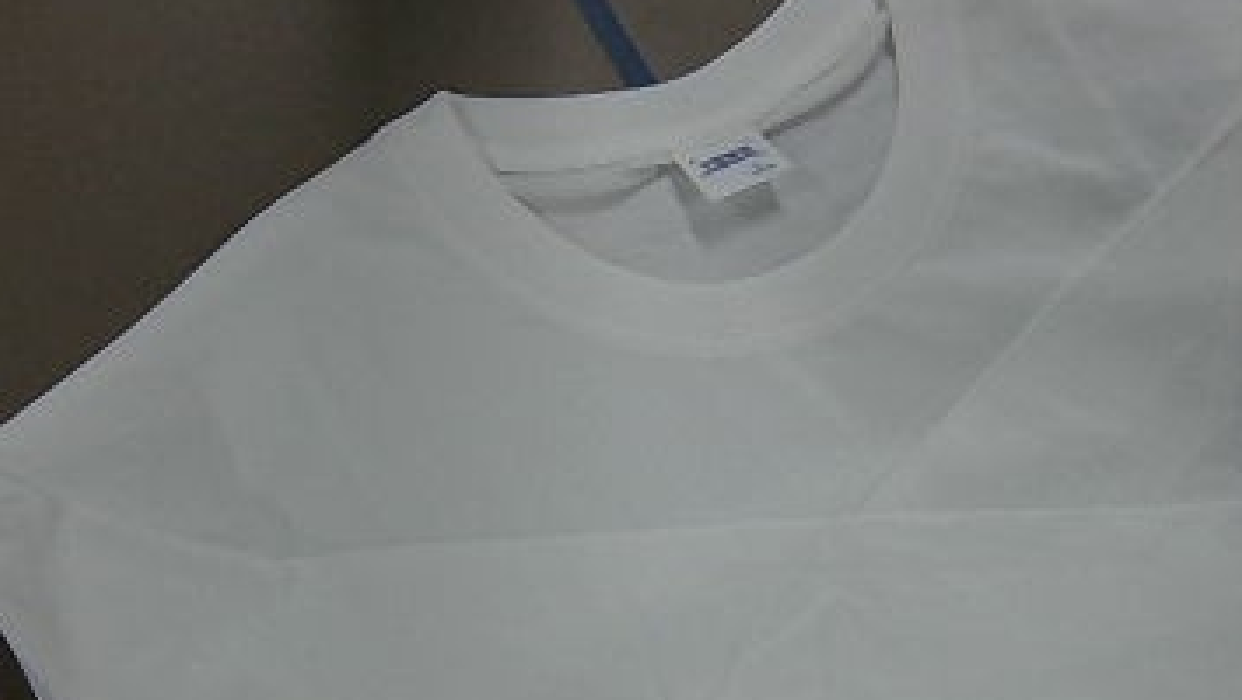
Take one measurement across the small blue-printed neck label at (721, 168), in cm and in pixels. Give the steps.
Actual span ≈ 3.0 cm
Opposite edges: (691, 180), (776, 148)
Span in the image = √((776 - 691)² + (180 - 148)²) = 91 px
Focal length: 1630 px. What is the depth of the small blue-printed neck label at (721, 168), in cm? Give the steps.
Depth = focal length · actual span / span in the image = 1630 · 3.0 / 91 = 53.7 cm
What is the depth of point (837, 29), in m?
0.540
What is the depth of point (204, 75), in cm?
49.9
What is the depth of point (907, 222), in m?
0.518
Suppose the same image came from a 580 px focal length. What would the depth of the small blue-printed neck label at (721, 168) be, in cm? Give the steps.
Depth = focal length · actual span / span in the image = 580 · 3.0 / 91 = 19.1 cm
